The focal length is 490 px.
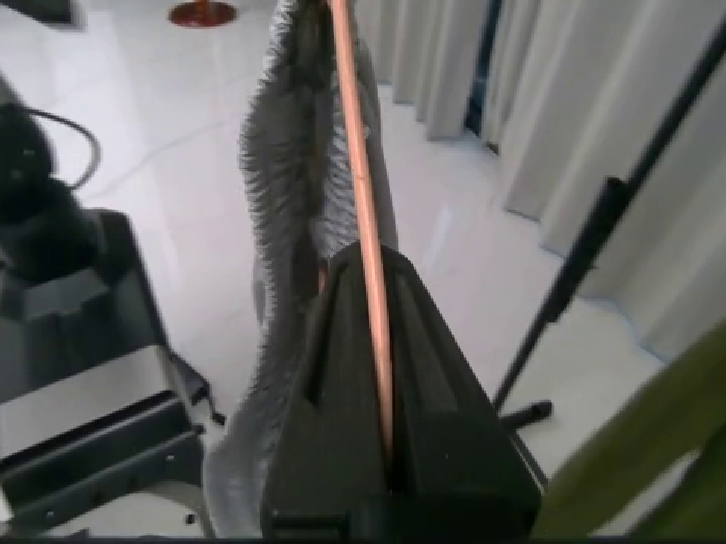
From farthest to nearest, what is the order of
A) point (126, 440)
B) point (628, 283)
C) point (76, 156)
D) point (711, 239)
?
point (76, 156), point (628, 283), point (711, 239), point (126, 440)

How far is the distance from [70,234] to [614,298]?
58.29 inches

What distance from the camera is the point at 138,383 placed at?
15.60 inches

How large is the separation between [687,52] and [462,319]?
32.63 inches

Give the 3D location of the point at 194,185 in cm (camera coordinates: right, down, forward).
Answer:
(-61.2, -31.5, 172.9)

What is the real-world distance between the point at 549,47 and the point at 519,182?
418mm

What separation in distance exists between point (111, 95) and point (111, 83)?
11.9cm

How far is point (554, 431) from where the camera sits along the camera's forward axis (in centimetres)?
122.6

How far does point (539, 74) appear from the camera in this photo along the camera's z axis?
5.143 ft

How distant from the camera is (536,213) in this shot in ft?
5.690

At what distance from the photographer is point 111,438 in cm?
37.7

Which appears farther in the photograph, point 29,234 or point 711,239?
point 711,239

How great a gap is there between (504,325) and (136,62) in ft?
7.014

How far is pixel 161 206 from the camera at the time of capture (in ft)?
5.381

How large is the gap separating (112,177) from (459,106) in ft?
4.456

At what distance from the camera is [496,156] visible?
6.538 ft

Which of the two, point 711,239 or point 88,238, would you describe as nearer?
point 88,238

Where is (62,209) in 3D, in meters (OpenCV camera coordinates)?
(-0.284, -0.059, 0.439)

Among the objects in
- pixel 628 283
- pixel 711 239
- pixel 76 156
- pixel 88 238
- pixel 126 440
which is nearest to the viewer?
pixel 126 440

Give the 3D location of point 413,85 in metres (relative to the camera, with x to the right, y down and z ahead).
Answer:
(0.220, -0.825, 2.176)

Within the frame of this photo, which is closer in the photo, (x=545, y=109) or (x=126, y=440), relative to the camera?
(x=126, y=440)

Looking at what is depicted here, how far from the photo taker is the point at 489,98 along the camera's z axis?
1.811 metres

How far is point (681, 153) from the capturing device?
3.949ft
